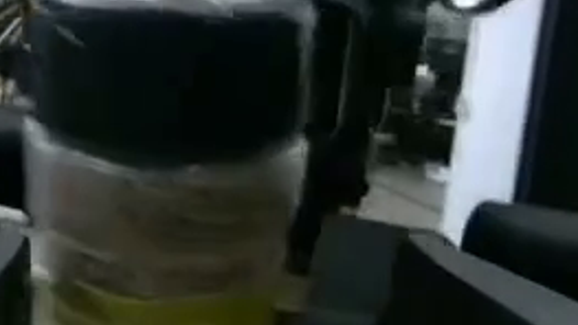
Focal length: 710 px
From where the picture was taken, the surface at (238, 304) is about 10.8 centimeters away.
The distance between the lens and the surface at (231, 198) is 10.0 centimeters.
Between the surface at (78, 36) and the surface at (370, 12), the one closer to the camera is the surface at (78, 36).
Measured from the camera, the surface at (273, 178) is 10.4 centimeters away.
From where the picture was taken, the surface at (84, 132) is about 9.5 centimeters away.
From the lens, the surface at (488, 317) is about 8.8 centimeters away.
